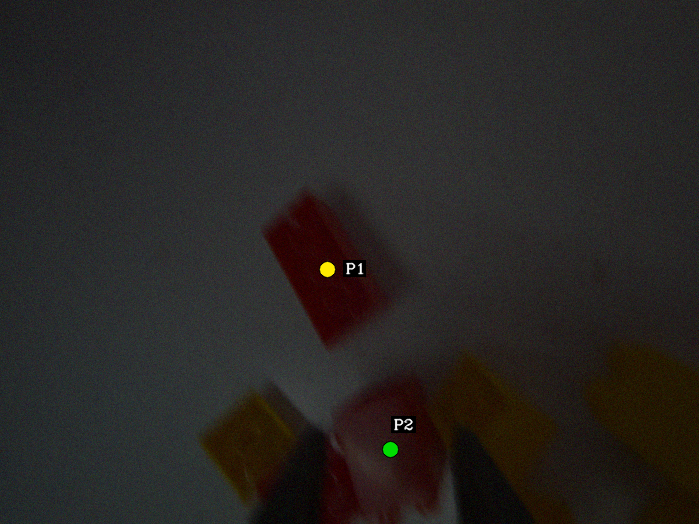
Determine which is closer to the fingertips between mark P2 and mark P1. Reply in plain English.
Go with mark P2.

